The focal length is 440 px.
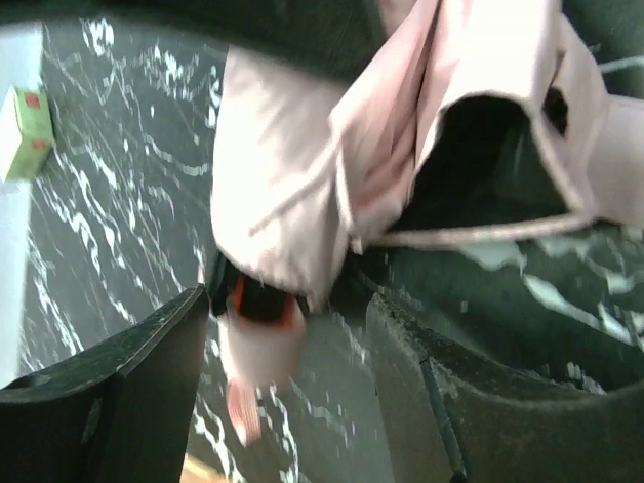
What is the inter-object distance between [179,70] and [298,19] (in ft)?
0.59

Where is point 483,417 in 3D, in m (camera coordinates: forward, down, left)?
(0.062, 0.024, -0.022)

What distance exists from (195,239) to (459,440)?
0.22 m

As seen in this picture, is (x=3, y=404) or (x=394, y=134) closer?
(x=3, y=404)

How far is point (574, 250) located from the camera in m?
0.13

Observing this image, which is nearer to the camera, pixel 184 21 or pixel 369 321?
pixel 184 21

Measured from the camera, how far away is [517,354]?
138mm

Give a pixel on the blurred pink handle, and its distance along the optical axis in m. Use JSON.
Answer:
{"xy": [259, 349], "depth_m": 0.154}

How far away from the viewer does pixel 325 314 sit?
0.19 meters

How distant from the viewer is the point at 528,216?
0.13m

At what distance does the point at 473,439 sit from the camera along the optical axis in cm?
6.5

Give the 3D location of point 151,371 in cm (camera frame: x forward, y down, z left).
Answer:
(8.9, 2.7, 3.5)

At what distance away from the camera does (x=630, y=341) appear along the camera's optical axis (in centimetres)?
11.8

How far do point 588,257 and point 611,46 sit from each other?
5.4 centimetres

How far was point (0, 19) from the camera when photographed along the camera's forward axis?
76mm

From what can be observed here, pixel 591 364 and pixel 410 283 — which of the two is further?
pixel 410 283

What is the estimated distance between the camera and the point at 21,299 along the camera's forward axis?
0.60 metres

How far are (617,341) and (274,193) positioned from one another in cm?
10.0
